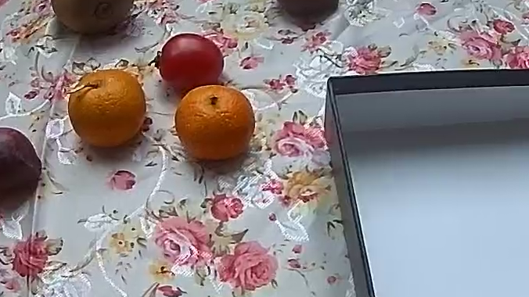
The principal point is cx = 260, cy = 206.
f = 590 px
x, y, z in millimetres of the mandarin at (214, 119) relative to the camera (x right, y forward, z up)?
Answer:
(-23, 287, 31)
